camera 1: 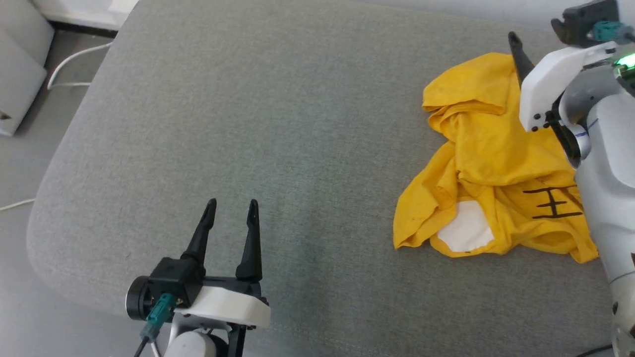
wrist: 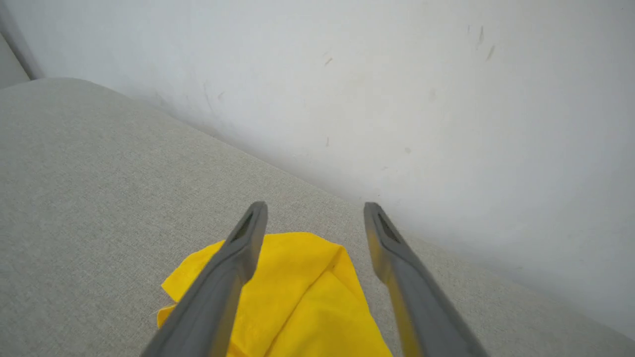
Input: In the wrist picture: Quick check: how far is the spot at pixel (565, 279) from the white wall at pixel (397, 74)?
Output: 42.2 cm.
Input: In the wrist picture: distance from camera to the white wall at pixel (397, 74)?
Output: 29.9 cm.
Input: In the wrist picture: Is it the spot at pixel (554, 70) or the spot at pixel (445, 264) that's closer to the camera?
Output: The spot at pixel (554, 70).
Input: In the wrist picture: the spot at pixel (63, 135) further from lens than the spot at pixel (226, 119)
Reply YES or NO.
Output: NO.
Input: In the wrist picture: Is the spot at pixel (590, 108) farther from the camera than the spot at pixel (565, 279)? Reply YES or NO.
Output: NO.
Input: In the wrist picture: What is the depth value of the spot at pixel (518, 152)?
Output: 29.4 cm.
